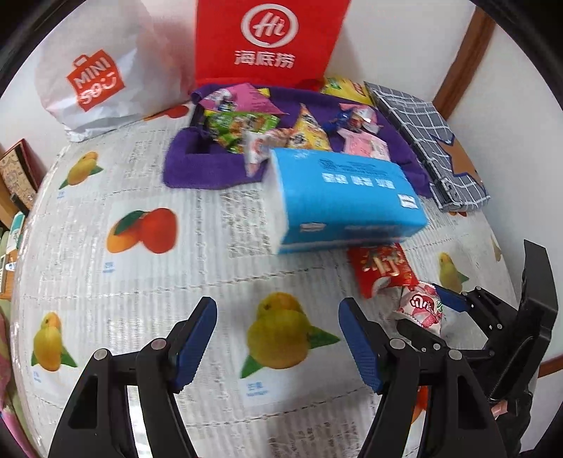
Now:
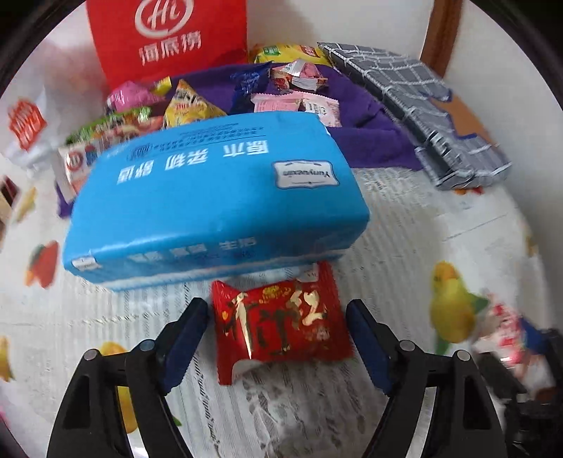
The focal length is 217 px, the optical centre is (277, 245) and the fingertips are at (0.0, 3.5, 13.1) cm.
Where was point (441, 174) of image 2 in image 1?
[443, 202]
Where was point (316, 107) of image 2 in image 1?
[379, 149]
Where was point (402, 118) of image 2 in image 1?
[422, 160]
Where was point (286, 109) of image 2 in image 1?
[366, 148]
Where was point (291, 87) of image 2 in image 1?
[361, 128]
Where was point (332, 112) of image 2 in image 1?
[387, 153]
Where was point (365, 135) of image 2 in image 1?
[410, 177]
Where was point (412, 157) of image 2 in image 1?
[428, 190]
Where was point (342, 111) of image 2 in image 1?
[391, 153]
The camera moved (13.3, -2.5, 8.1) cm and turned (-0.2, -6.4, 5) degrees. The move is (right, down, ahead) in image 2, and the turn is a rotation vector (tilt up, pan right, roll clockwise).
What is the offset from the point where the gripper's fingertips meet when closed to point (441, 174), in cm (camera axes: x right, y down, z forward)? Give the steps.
In image 1: (443, 202)
Lens distortion: too large to triangulate
Depth ≈ 16.2 cm
Right of the camera ≈ 16.4 cm
Down from the camera ≈ -7.0 cm
From the fingertips = (right, down, depth) - fingertips = (16.4, -7.0, 16.2) - (0.0, 3.5, 13.1) = (16.4, -10.5, 3.1) cm
Is that point where the fingertips would close? no
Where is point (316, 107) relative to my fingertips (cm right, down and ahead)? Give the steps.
In image 1: (379, 149)
Lens distortion: too large to triangulate
Depth ≈ 18.0 cm
Right of the camera ≈ 3.9 cm
Down from the camera ≈ -13.5 cm
From the fingertips = (right, down, depth) - fingertips = (3.9, -13.5, 18.0) - (0.0, 3.5, 13.1) = (3.9, -17.0, 4.9) cm
Is that point where the fingertips would close? no
